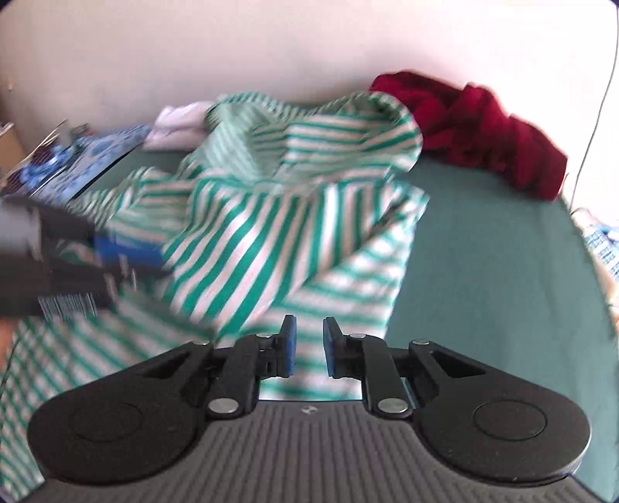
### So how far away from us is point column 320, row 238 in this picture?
244 mm

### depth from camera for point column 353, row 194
270 mm

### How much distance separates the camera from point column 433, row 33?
388 mm

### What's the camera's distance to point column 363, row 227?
248 mm

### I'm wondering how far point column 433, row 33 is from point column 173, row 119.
522 mm

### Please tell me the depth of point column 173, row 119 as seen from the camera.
461 mm

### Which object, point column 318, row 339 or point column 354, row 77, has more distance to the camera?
Point column 354, row 77

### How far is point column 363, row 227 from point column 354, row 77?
427 mm

